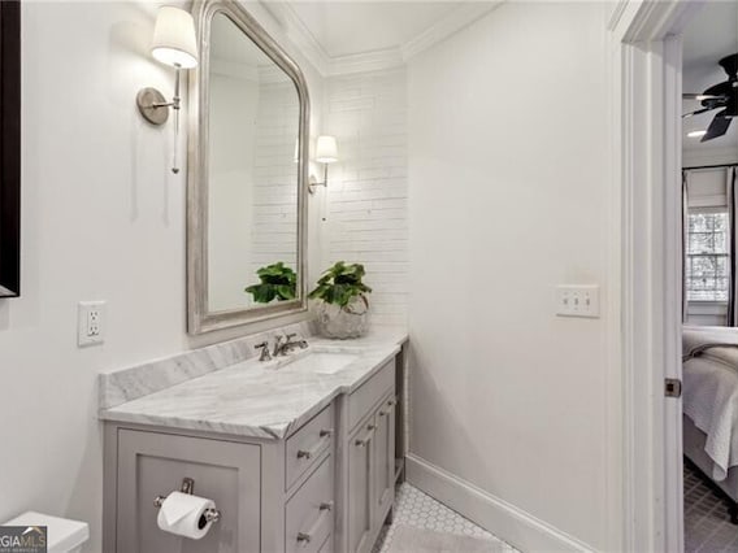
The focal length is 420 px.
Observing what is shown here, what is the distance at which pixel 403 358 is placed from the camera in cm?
243

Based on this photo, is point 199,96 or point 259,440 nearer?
point 259,440

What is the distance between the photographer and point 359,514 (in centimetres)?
156

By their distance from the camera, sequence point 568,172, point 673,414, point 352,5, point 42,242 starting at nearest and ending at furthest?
point 42,242
point 673,414
point 568,172
point 352,5

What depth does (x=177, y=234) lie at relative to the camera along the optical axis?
1433mm

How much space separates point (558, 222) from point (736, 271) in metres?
4.42

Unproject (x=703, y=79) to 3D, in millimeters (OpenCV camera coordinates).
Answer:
(2471, -1453, 2992)

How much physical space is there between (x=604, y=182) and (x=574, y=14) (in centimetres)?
70

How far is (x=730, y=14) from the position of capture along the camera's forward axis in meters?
2.16

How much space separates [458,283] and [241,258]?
1066mm

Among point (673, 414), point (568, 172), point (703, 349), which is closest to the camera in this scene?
point (673, 414)

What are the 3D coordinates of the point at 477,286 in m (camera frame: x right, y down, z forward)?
(0.54, 0.05, 2.03)

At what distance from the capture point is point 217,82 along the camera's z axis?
1.62 m

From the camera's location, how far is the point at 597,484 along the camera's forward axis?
1569 mm

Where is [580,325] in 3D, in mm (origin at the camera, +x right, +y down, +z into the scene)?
(835, 192, 1617)

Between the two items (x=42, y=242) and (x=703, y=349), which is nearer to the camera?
(x=42, y=242)

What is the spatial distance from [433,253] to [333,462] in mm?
1250

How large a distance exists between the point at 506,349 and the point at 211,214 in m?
1.40

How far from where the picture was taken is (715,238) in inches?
188

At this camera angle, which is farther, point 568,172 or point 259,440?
point 568,172

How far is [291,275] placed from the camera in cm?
224

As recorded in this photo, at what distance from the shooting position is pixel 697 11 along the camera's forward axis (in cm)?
119

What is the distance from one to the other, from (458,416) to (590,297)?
0.95 meters
